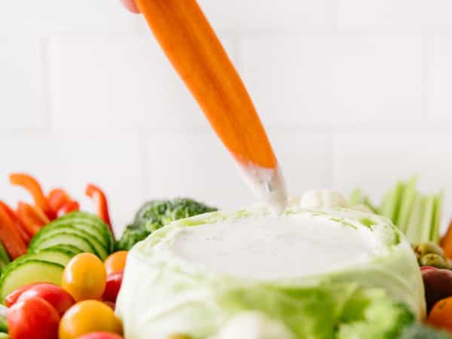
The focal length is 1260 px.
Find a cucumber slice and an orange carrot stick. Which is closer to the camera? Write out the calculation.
Cucumber slice: pixel (67, 241), depth ≈ 75.0 cm
Orange carrot stick: pixel (210, 78), depth ≈ 60.2 cm
Depths: 60.2 < 75.0
Closer: orange carrot stick
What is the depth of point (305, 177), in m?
1.006
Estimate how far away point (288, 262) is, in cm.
56.1
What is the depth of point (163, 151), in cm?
100.0
